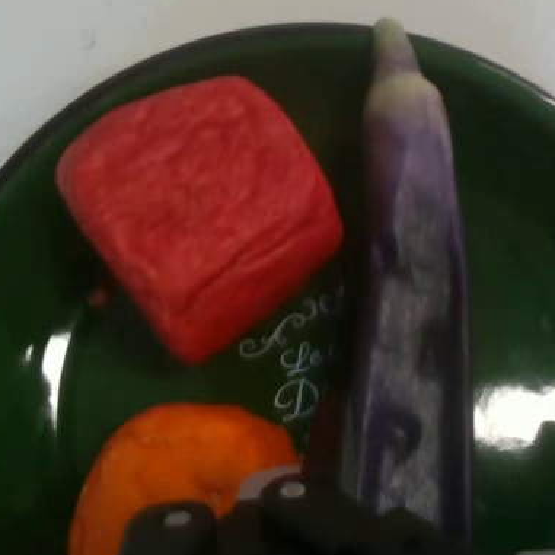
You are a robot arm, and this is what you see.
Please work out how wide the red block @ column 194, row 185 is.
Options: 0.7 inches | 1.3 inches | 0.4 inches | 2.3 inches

2.3 inches

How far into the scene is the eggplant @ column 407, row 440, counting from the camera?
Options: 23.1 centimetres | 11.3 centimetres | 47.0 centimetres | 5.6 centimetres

23.1 centimetres

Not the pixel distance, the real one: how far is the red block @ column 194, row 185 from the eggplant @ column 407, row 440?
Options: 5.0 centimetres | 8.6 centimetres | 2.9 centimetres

8.6 centimetres

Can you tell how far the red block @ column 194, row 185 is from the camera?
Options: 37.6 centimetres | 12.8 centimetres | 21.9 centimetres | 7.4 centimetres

21.9 centimetres

